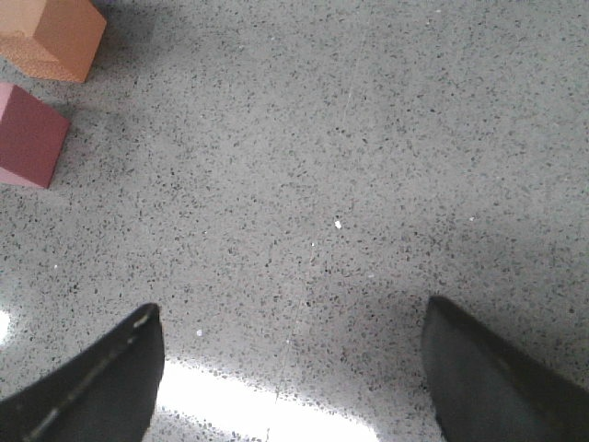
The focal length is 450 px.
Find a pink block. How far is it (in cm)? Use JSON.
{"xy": [33, 131], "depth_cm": 33.9}
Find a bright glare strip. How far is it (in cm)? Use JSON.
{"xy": [222, 401], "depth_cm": 28.5}
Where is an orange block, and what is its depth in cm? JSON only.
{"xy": [50, 37], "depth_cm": 34.3}
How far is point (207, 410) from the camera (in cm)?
28.6
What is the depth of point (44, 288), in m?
0.335
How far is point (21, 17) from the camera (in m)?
0.337
